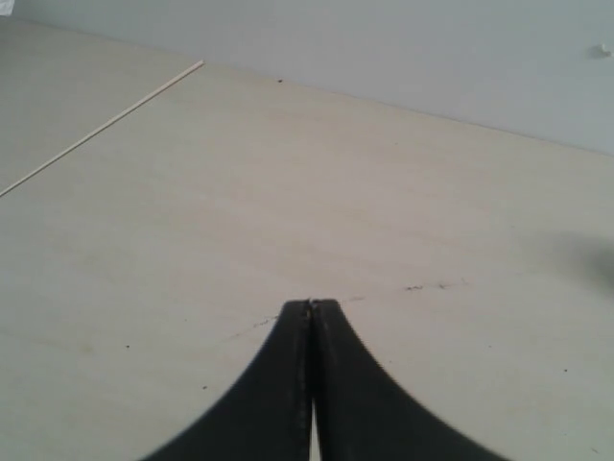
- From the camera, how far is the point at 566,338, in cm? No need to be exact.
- 35cm.
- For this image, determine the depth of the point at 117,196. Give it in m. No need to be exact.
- Somewhere near 0.43m.
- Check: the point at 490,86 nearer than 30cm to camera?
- Nope
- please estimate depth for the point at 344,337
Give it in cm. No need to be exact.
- Roughly 9cm from the viewpoint.
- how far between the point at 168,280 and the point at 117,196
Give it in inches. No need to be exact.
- I get 5in.
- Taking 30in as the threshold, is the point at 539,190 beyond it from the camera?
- Nope
